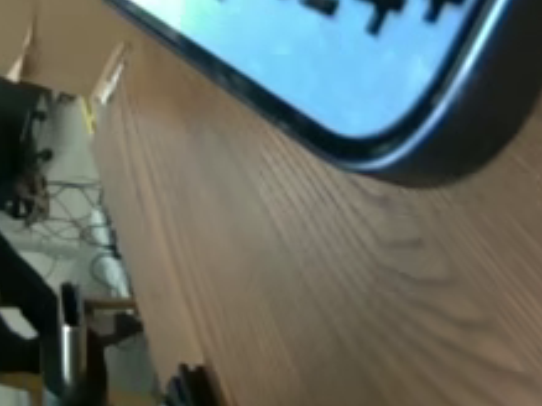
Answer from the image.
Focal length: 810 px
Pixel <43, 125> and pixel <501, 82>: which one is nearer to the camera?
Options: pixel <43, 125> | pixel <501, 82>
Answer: pixel <501, 82>
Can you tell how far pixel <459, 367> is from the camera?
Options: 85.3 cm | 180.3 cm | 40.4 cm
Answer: 40.4 cm
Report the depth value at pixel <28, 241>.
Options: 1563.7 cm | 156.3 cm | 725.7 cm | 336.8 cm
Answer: 336.8 cm
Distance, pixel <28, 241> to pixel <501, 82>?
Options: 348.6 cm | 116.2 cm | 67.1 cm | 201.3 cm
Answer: 348.6 cm
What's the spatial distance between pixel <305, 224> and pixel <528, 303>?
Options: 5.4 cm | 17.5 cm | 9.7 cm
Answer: 17.5 cm
